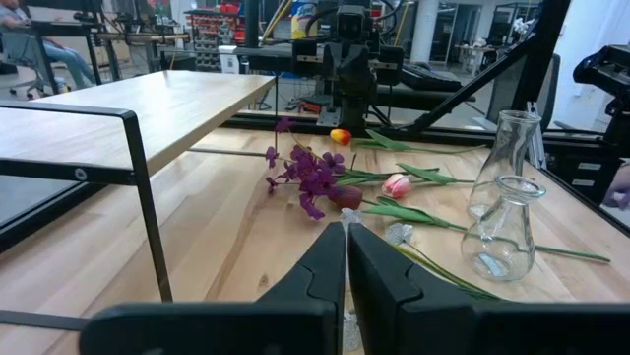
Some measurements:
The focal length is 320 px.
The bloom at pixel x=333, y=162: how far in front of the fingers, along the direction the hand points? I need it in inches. 13.1 in
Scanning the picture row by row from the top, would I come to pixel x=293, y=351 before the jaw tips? no
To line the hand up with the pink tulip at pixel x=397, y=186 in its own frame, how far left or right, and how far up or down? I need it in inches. 4.2 in to the right, 4.5 in down
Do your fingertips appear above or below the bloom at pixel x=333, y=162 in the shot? below
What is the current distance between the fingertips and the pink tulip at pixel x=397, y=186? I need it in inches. 14.9 in
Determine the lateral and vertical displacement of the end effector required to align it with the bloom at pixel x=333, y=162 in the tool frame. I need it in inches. 0.4 in to the right, 2.9 in down
